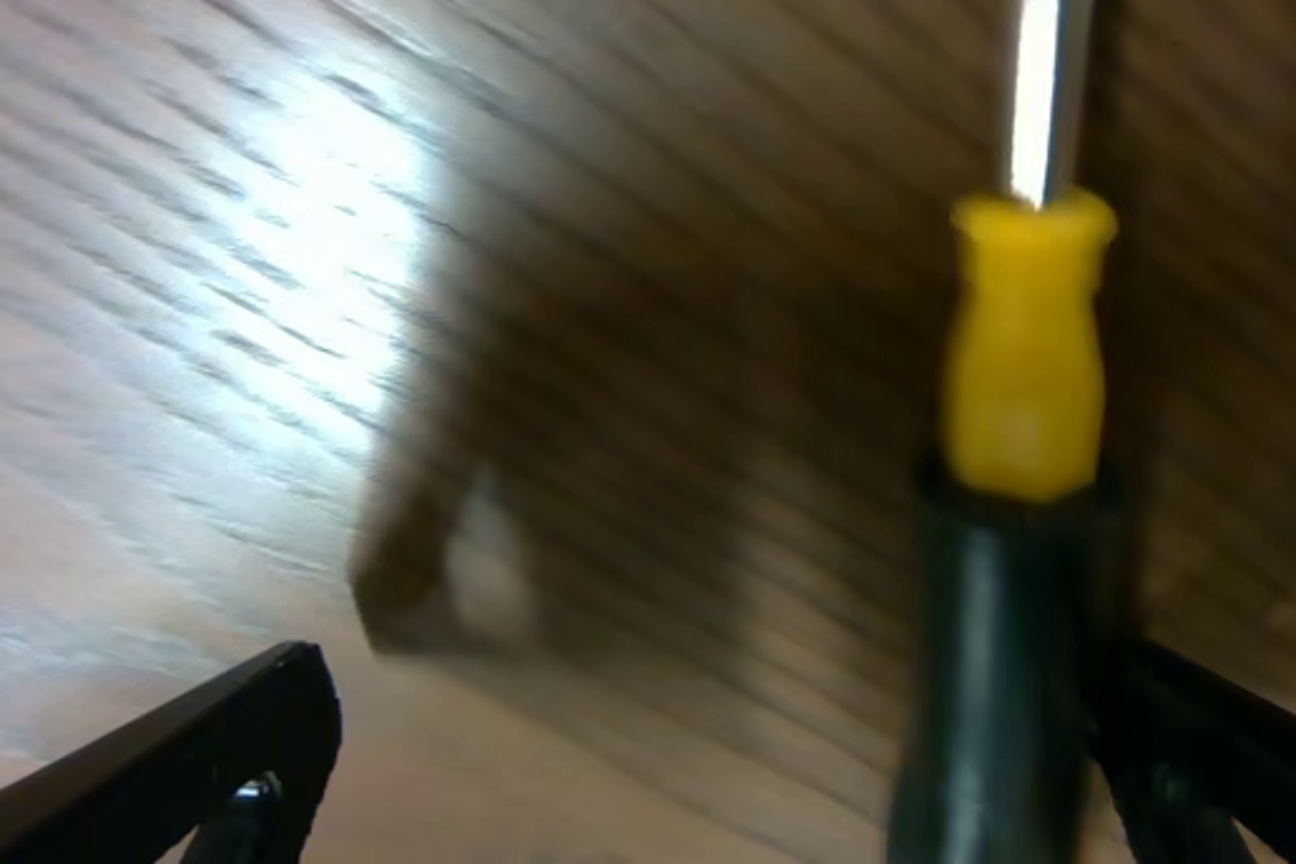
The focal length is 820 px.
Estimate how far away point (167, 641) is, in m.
0.109
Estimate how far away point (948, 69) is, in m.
0.067
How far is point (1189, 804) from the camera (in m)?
0.081
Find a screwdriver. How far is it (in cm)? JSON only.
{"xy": [1018, 488], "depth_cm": 7.2}
